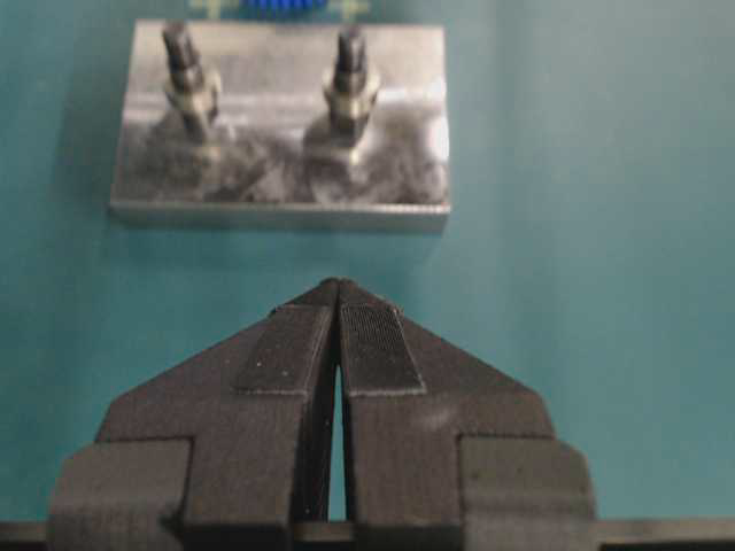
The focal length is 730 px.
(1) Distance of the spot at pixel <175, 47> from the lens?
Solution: 29.6cm
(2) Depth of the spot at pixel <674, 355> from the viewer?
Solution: 32.2cm
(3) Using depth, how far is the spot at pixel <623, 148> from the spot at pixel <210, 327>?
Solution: 22.0cm
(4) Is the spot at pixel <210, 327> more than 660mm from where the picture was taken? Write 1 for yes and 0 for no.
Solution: 0
